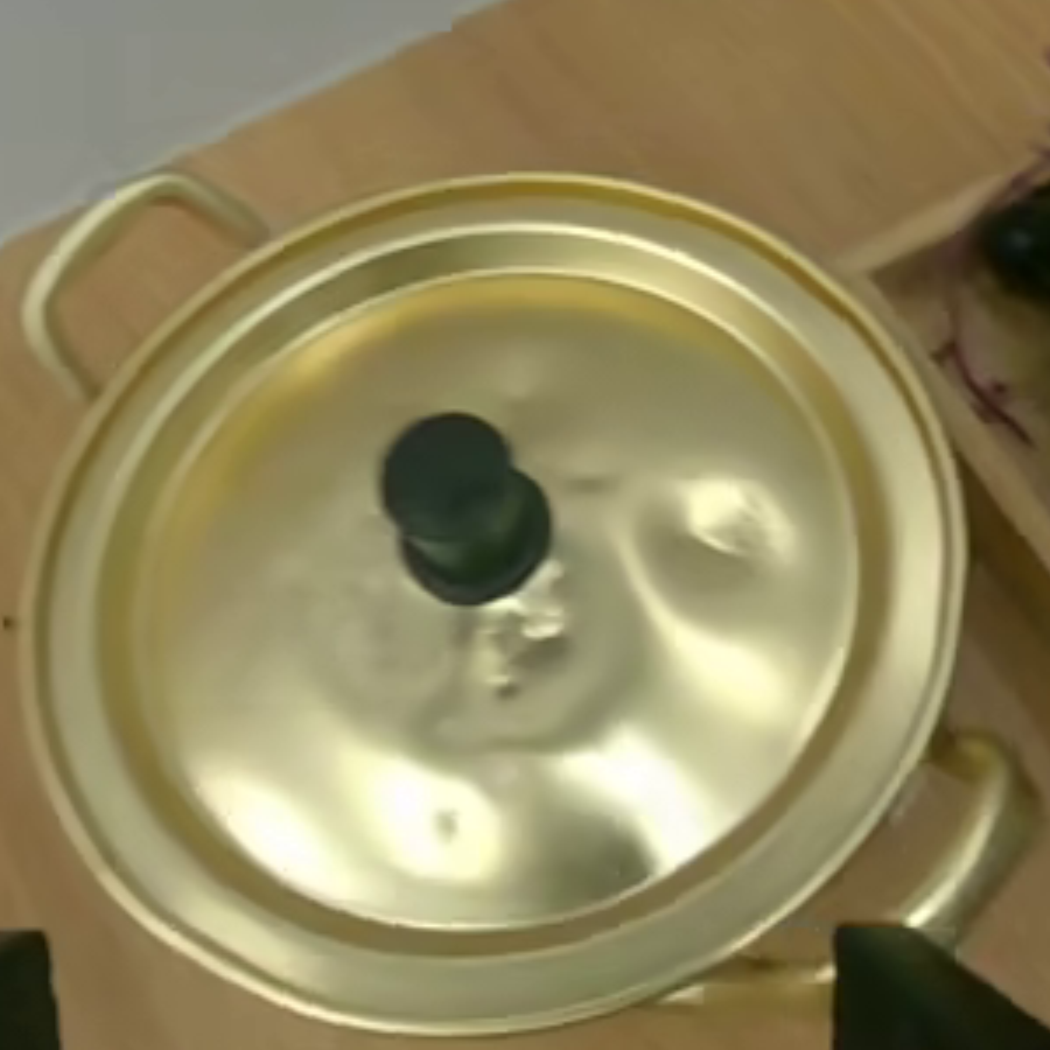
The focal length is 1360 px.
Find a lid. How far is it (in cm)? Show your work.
Location: (498, 596)
Endpoints: (29, 603), (957, 603)
Size in pixels = 957 - 29 = 928 px
Physical size ≈ 16.9 cm
Distance = focal length * physical size / size in pixels = 1360 * 16.9 / 928 = 24.8 cm
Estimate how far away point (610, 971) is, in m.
0.213
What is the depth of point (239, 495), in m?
0.263
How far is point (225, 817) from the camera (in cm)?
23.8
